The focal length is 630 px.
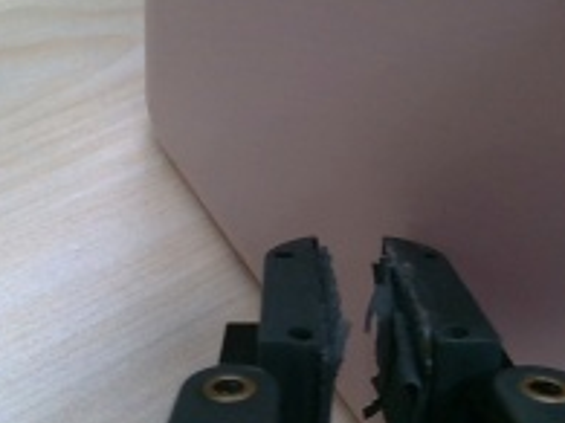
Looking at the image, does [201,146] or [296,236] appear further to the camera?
[201,146]

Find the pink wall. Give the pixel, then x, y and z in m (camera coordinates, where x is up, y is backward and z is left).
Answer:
(554,131), at (0.010, -0.080, -0.034)

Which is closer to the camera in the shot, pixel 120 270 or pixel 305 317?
pixel 305 317

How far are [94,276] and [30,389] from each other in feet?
0.108

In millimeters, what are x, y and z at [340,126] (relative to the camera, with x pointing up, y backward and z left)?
(13, -96, -9)

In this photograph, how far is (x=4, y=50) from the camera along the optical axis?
0.206 metres

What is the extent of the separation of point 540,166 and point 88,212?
129 mm

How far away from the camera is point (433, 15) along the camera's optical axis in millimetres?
74

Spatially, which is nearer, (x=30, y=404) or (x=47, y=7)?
(x=30, y=404)

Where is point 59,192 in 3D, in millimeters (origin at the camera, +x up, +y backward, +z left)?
(5, -179, 63)

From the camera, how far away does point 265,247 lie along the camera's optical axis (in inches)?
6.27

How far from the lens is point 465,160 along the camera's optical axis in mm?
79

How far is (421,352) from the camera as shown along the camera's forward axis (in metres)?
0.077

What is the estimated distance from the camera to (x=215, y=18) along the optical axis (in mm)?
120

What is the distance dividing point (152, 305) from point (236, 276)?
2.4cm

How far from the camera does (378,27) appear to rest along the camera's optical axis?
0.268 feet

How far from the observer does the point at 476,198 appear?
0.262 ft

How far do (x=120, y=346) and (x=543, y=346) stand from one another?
0.107 meters
